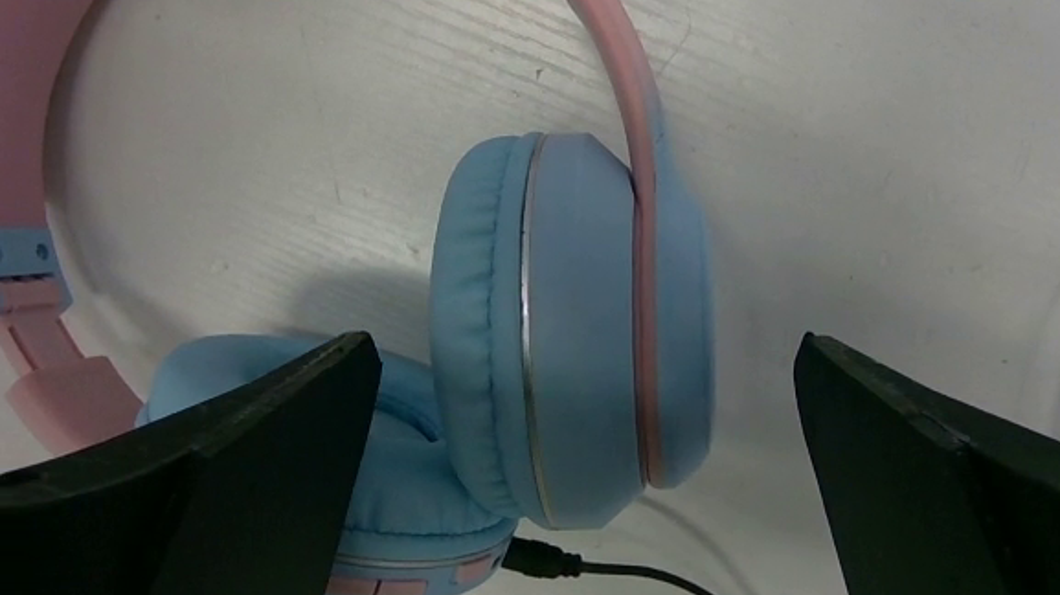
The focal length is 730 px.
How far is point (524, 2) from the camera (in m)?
0.194
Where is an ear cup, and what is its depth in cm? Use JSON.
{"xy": [474, 302], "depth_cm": 13.1}
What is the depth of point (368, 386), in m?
0.145
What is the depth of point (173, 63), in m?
0.199
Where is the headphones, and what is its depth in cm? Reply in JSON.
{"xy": [564, 397], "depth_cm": 13.0}
